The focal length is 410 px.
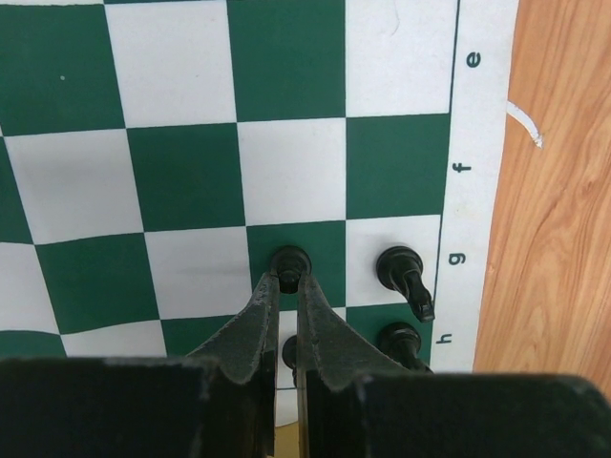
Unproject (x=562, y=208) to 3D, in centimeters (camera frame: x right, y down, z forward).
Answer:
(10.0, -0.8, 16.3)

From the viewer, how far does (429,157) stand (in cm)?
15.0

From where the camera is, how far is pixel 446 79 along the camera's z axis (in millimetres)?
141

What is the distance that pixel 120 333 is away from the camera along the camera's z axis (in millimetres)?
161

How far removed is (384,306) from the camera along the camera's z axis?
169 mm

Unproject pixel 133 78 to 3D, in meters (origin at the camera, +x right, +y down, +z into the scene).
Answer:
(-0.056, -0.048, 0.131)

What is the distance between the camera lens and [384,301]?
16.8 centimetres

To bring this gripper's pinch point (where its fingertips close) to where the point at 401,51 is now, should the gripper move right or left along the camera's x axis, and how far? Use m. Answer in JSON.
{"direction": "right", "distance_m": 0.037}

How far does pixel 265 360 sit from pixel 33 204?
11.4 cm

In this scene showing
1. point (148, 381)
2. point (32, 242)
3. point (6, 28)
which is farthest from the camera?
point (32, 242)

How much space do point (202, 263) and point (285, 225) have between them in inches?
1.36

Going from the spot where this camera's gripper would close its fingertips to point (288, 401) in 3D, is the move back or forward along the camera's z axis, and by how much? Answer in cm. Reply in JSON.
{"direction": "forward", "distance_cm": 3.1}

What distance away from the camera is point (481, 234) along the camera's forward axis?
0.532 ft

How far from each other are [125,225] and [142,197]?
0.013 m

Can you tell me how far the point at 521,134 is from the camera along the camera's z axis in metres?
0.152

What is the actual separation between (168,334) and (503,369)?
0.488 feet

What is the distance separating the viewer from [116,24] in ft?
0.411

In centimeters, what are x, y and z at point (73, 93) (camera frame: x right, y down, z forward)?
(-7.5, -4.4, 13.1)

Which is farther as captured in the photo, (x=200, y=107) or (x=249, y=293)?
(x=249, y=293)

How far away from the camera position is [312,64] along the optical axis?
135 millimetres

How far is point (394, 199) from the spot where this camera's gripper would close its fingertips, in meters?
0.049

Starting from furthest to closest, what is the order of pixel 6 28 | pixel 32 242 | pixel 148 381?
pixel 32 242, pixel 6 28, pixel 148 381

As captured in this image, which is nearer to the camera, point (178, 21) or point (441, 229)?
point (178, 21)

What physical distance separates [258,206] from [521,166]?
99mm

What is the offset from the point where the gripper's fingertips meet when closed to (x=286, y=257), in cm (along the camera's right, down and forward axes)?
(-0.1, -0.8, 0.4)

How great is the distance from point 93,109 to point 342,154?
0.277 feet

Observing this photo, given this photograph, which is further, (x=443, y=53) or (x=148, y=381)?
(x=443, y=53)
